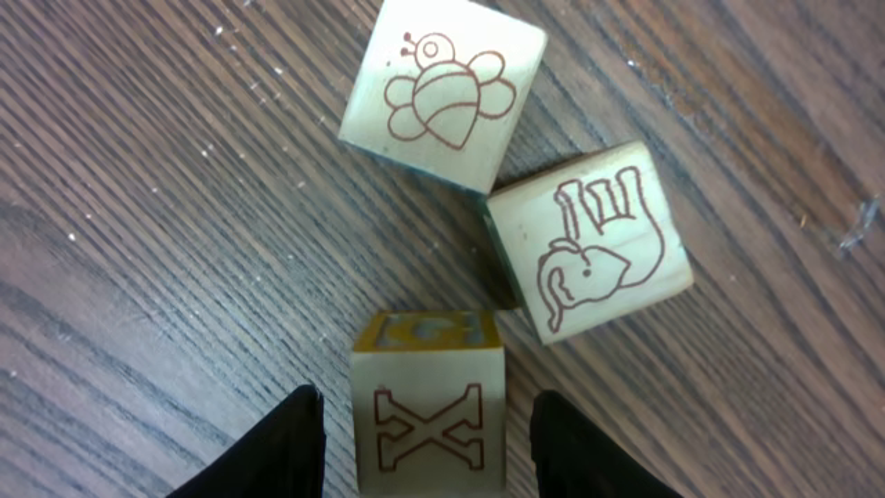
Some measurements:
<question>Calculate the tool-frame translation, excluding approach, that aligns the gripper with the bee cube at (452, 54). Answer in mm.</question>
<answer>3 mm right, 69 mm up</answer>
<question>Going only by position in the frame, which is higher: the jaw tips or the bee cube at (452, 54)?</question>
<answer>the bee cube at (452, 54)</answer>
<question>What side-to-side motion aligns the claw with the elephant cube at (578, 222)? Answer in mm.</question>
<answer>25 mm right</answer>
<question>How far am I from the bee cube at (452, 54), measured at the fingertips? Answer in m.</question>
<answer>0.070 m</answer>
